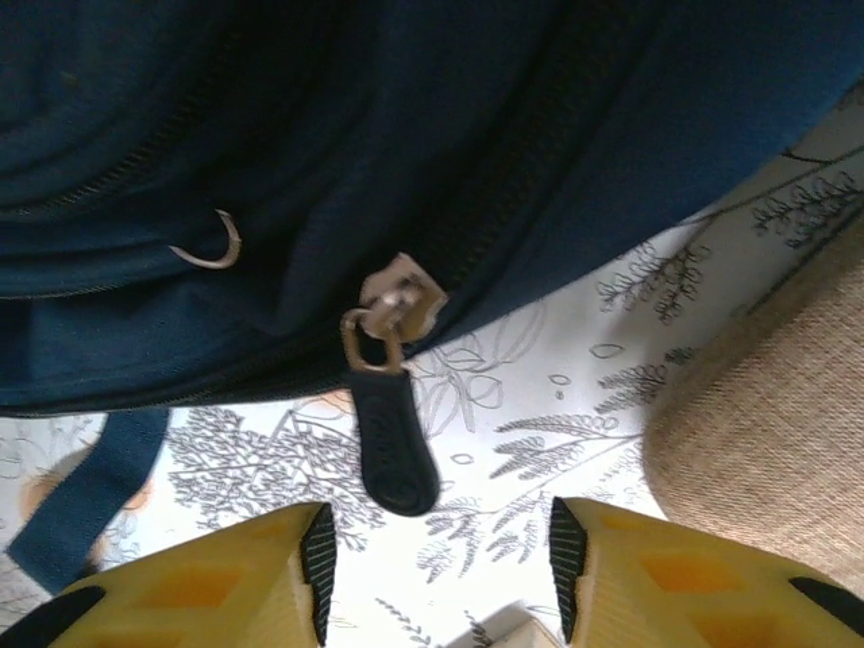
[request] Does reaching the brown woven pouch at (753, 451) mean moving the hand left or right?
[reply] Right
